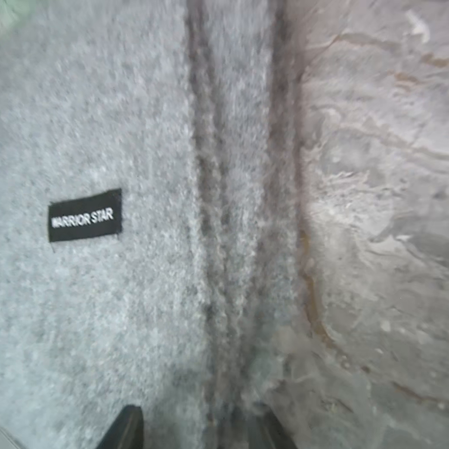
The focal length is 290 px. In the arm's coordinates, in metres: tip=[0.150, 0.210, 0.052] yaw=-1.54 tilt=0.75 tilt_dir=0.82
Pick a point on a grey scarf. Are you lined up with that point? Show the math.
Grey scarf: pixel (70, 323)
Going straight down, the gripper lands at: (212, 415)
Offset right in the image ≈ -0.066 m
Offset up in the image ≈ 0.024 m
Image right, in the arm's axes = (cos(yaw), sin(yaw)) = (cos(-1.54), sin(-1.54)) = (0.031, -1.000)
Image up, in the arm's axes = (-sin(yaw), cos(yaw)) = (1.000, 0.031)
Move = offset right × image right + offset up × image up = -0.066 × (0.031, -1.000) + 0.024 × (1.000, 0.031) = (0.022, 0.067) m
Goal = tip + move = (0.150, 0.210) + (0.022, 0.067) = (0.172, 0.277) m
Distance to move = √(0.022² + 0.067²) = 0.071 m
Lined up (within 0.02 m)? 0.071 ≥ 0.02, so no
